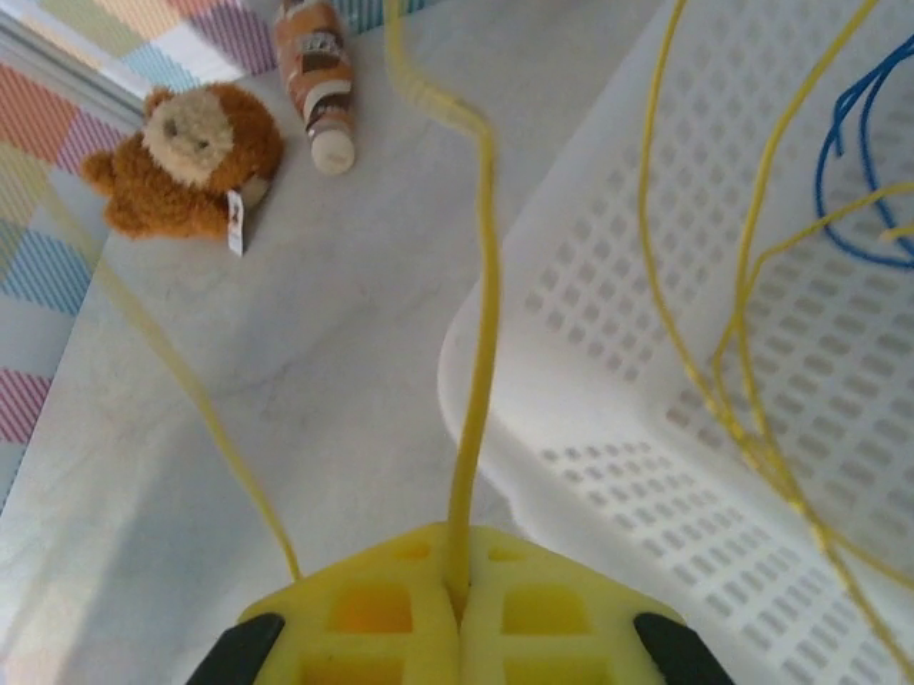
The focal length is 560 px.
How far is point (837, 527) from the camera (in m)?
0.200
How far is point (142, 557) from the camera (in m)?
0.461
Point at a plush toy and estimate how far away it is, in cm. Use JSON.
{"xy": [207, 141], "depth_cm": 46.8}
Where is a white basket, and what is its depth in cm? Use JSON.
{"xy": [614, 467], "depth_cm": 19.6}
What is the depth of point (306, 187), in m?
0.485
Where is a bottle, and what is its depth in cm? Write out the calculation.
Position in the image: (316, 67)
Endpoints: (289, 92), (351, 77)
Span in pixels = √((351 - 289)² + (92 - 77)²) = 64 px
True span ≈ 5.3 cm
Depth = focal length · true span / span in pixels = 560 · 5.3 / 64 = 46.4 cm
